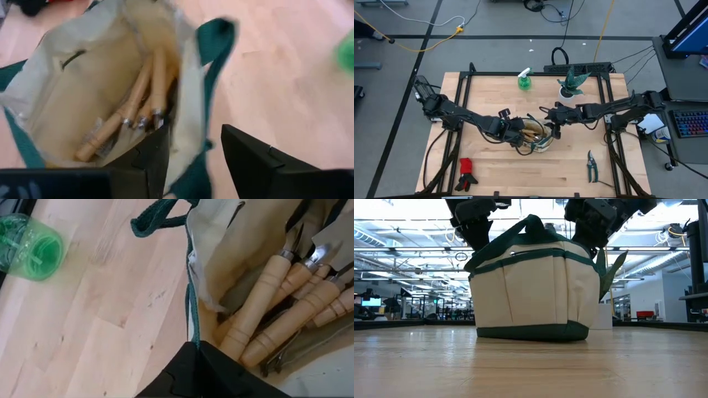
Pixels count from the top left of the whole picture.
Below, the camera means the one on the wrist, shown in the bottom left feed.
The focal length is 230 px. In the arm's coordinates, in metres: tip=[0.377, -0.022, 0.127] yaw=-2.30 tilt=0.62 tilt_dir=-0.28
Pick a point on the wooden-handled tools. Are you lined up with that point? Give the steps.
Wooden-handled tools: pixel (298, 318)
Going straight down, the gripper lands at: (221, 352)
Offset right in the image: about 0.063 m
Offset up in the image: about 0.024 m
Image right, in the arm's axes = (cos(yaw), sin(yaw)) = (cos(-2.30), sin(-2.30)) = (-0.666, -0.746)
Image up, in the arm's axes = (-sin(yaw), cos(yaw)) = (0.746, -0.666)
Move = offset right * image right + offset up * image up = 0.063 * (-0.666, -0.746) + 0.024 * (0.746, -0.666) = (-0.024, -0.063) m
Goal = tip + move = (0.377, -0.022) + (-0.024, -0.063) = (0.353, -0.085) m
Distance to move = sqrt((-0.024)^2 + (-0.063)^2) = 0.067 m
Lined up (within 0.02 m)? 0.067 >= 0.02, so no
